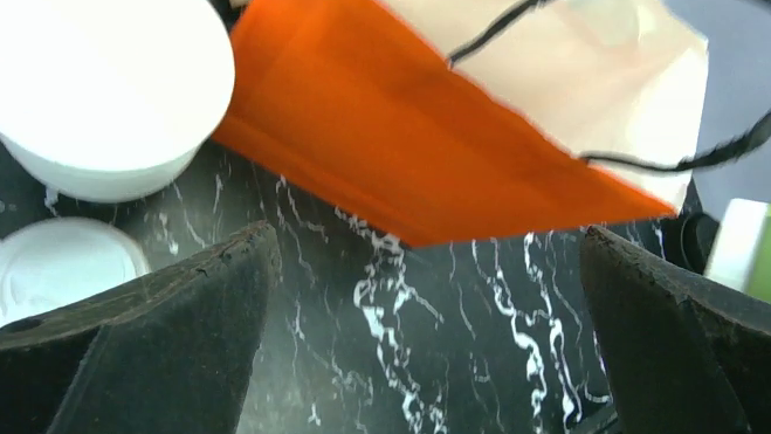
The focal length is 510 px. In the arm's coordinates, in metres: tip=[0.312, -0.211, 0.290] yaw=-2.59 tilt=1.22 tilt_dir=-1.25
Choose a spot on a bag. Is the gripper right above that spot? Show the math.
Bag: at (442, 149)
Going straight down, the gripper lands at: (231, 281)
Offset right in the picture ≈ 0.055 m
Offset up in the picture ≈ 0.058 m
Picture right, in the arm's axes = (cos(yaw), sin(yaw)) = (cos(-2.59), sin(-2.59)) = (-0.852, -0.524)
Picture up, in the arm's axes = (-sin(yaw), cos(yaw)) = (0.524, -0.852)
Move = offset right * picture right + offset up * picture up = 0.055 * (-0.852, -0.524) + 0.058 * (0.524, -0.852) = (-0.016, -0.078) m
Goal = tip + move = (0.312, -0.211) + (-0.016, -0.078) = (0.296, -0.289) m
Distance to move = sqrt((-0.016)^2 + (-0.078)^2) = 0.080 m
Lined up (within 0.02 m)? 0.080 >= 0.02, so no
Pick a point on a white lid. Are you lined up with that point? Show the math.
White lid: at (95, 59)
Going straight down, the gripper lands at: (231, 281)
Offset right in the picture ≈ -0.094 m
Offset up in the picture ≈ 0.066 m
Picture right, in the arm's axes = (cos(yaw), sin(yaw)) = (cos(-2.59), sin(-2.59)) = (-0.852, -0.524)
Picture up, in the arm's axes = (-sin(yaw), cos(yaw)) = (0.524, -0.852)
Move = offset right * picture right + offset up * picture up = -0.094 * (-0.852, -0.524) + 0.066 * (0.524, -0.852) = (0.115, -0.007) m
Goal = tip + move = (0.312, -0.211) + (0.115, -0.007) = (0.427, -0.218) m
Distance to move = sqrt(0.115^2 + (-0.007)^2) = 0.115 m
Lined up (within 0.02 m)? 0.115 >= 0.02, so no
